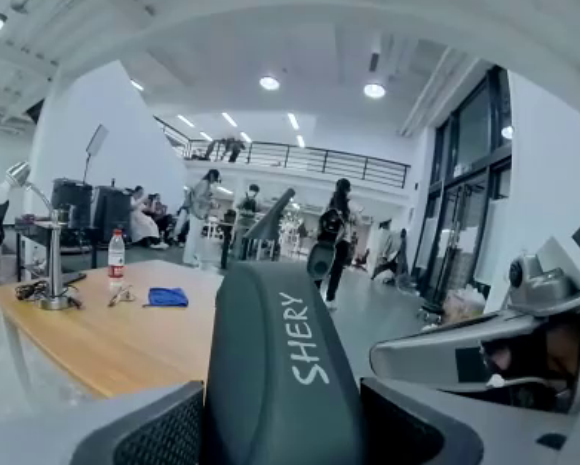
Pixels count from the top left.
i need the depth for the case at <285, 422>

It's roughly 6 cm from the lens.

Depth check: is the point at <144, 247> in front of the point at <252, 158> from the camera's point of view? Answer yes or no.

yes

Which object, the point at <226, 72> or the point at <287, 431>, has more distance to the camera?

The point at <226, 72>, I'd say.

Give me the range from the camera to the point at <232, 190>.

676 cm.

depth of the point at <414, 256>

Close to 549 cm.

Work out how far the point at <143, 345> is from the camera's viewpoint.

It's about 44 cm away.

